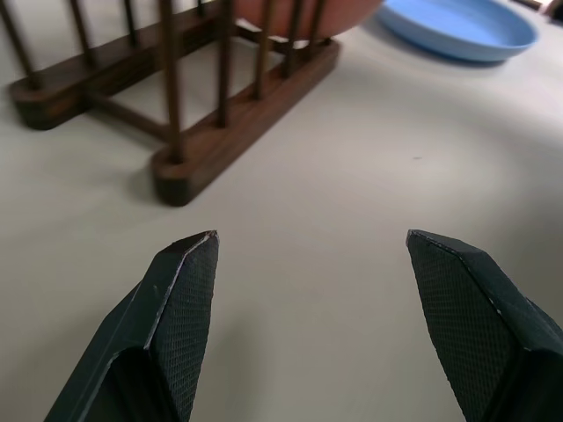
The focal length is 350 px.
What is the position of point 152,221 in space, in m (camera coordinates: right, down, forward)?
(-0.061, 0.005, 0.164)

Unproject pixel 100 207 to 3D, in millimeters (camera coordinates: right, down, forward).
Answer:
(-86, -2, 163)

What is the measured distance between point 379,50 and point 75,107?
27.6 cm

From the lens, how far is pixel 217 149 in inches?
7.09

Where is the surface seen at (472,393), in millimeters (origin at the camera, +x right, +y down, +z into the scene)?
(39, 37, 70)

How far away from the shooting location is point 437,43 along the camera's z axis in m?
0.343

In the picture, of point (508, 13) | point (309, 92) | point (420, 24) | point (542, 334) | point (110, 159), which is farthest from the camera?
point (508, 13)

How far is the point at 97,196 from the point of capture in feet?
0.548

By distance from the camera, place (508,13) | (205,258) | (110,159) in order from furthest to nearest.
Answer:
(508,13)
(110,159)
(205,258)

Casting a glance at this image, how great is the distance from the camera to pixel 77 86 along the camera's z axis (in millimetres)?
196

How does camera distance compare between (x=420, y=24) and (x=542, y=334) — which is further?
(x=420, y=24)

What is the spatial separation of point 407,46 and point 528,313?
1.197ft

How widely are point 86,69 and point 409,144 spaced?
0.213m

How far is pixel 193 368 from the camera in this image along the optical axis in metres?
0.076

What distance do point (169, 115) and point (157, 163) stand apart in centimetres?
2.7

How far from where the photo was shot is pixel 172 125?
15.0cm

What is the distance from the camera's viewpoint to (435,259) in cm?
8.7

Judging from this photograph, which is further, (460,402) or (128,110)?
(128,110)

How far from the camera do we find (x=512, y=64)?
15.14 inches

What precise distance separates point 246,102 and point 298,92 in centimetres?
5.3

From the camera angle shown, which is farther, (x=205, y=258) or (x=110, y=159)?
(x=110, y=159)

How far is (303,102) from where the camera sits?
0.843ft

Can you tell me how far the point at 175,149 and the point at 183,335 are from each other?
4.26 inches
